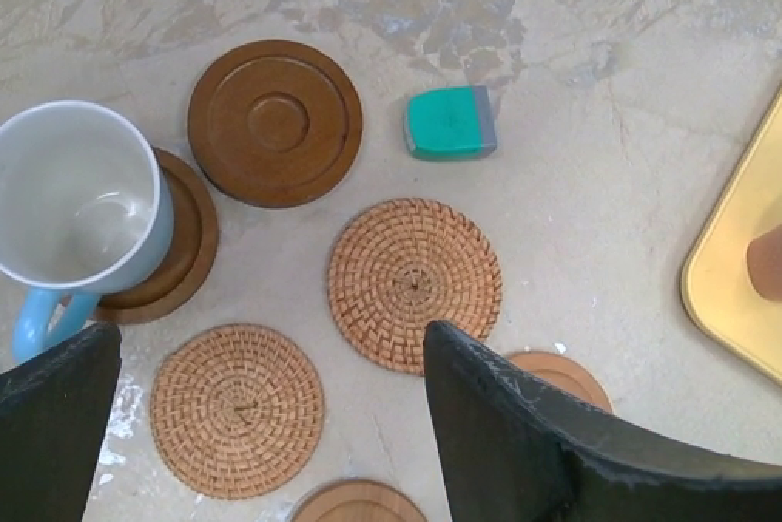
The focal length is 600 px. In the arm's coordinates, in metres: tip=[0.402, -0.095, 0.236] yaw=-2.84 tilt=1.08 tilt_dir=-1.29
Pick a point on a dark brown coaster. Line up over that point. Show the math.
Dark brown coaster: at (182, 246)
Spot straight below the gripper: (272, 364)
Offset right in the image ≈ -0.054 m
Offset up in the image ≈ 0.068 m
Image right, in the arm's axes = (cos(yaw), sin(yaw)) = (cos(-2.84), sin(-2.84)) = (-0.955, -0.297)
Image up, in the arm's axes = (-sin(yaw), cos(yaw)) = (0.297, -0.955)
Move = offset right · image right + offset up · image up = -0.054 · (-0.955, -0.297) + 0.068 · (0.297, -0.955) = (0.072, -0.049) m
New position = tip + move = (0.402, -0.095) + (0.072, -0.049) = (0.474, -0.144) m
Length of the move = √(0.072² + (-0.049)²) = 0.087 m
Lined up before the move (within 0.02 m)? 0.087 ≥ 0.02, so no
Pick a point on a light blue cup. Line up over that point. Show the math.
Light blue cup: at (74, 199)
Spot straight below the gripper: (272, 364)
Offset right in the image ≈ -0.113 m
Offset up in the image ≈ 0.090 m
Image right, in the arm's axes = (cos(yaw), sin(yaw)) = (cos(-2.84), sin(-2.84)) = (-0.955, -0.297)
Image up, in the arm's axes = (-sin(yaw), cos(yaw)) = (0.297, -0.955)
Move = offset right · image right + offset up · image up = -0.113 · (-0.955, -0.297) + 0.090 · (0.297, -0.955) = (0.135, -0.052) m
New position = tip + move = (0.402, -0.095) + (0.135, -0.052) = (0.537, -0.147) m
Length of the move = √(0.135² + (-0.052)²) = 0.145 m
Lined up before the move (within 0.02 m)? 0.145 ≥ 0.02, so no
